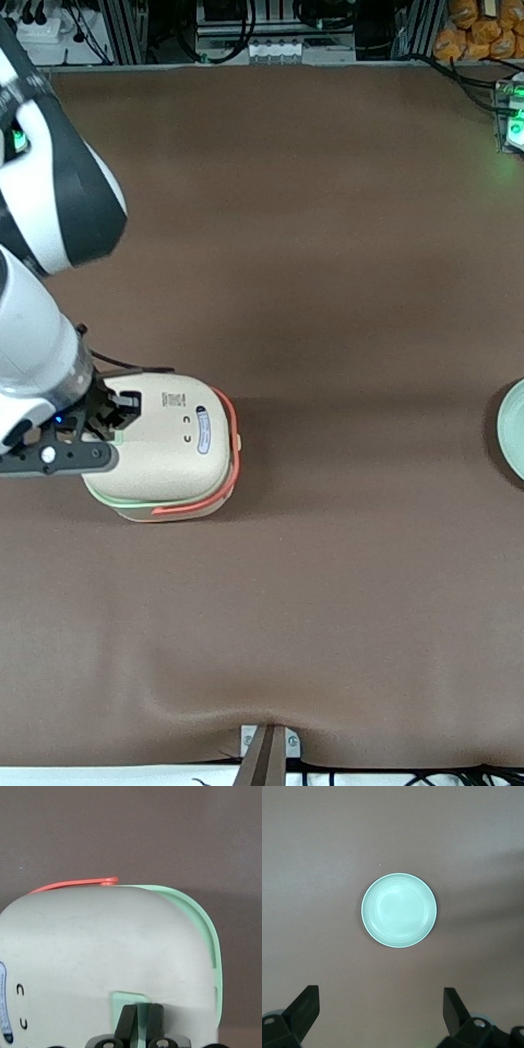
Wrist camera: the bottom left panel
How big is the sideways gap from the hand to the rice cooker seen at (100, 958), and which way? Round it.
left: 1in

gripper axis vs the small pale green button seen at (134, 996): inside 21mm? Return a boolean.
true

